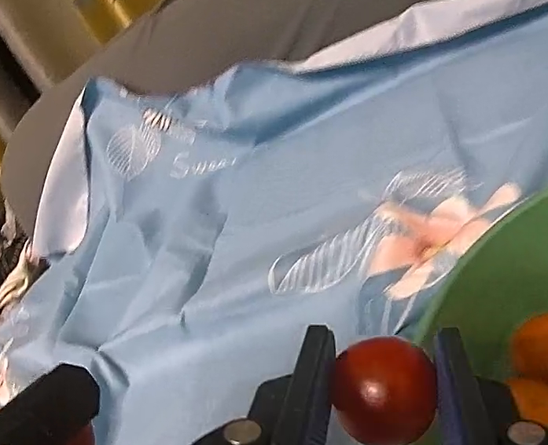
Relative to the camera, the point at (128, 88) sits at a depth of 59.8 cm.
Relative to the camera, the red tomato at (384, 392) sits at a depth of 10.2 cm.
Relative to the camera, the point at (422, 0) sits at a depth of 49.6 cm.
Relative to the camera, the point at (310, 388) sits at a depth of 9.2 cm.
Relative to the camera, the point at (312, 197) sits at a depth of 43.6 cm.
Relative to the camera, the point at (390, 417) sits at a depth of 10.1 cm.
